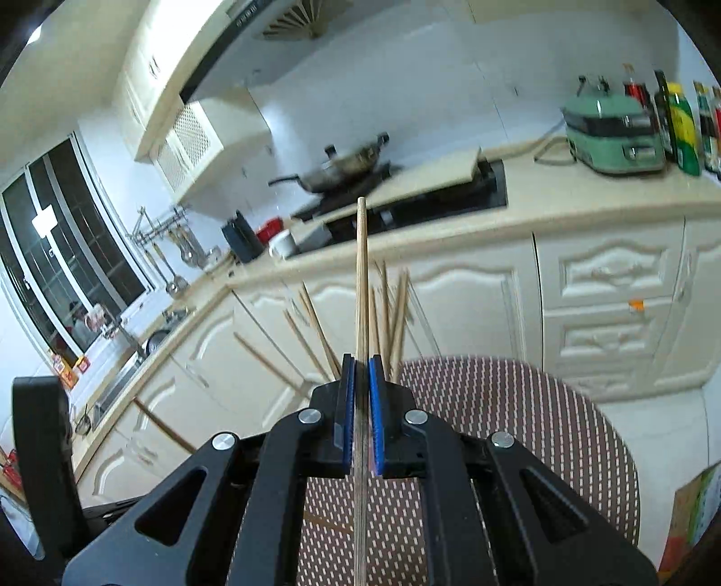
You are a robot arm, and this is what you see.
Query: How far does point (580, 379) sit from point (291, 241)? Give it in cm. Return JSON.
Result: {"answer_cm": 111.2}
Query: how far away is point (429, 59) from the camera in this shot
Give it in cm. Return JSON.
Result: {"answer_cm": 70.9}
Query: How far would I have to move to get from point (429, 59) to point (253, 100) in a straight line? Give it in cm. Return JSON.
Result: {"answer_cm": 88.4}
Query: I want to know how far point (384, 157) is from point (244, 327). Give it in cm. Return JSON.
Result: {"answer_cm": 98.5}
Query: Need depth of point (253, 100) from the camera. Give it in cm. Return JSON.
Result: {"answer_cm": 107.9}
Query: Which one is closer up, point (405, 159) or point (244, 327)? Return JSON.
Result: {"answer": "point (405, 159)"}
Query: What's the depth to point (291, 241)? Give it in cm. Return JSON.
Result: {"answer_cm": 100.0}
